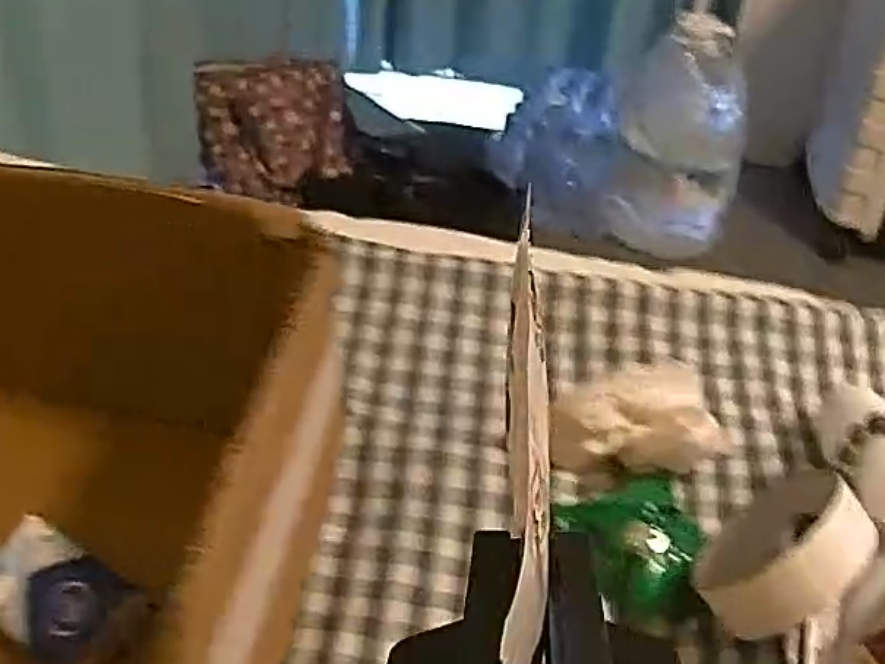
How wide is the tape roll @ 830,533 where the fingers would close on it? Tell me briefly. 0.073 m
Find the distance between the cardboard box @ 0,341 and the camera. Tell me briefly. Estimated at 0.386 m.
the depth at the tape roll @ 830,533? Tell me briefly. 0.325 m.
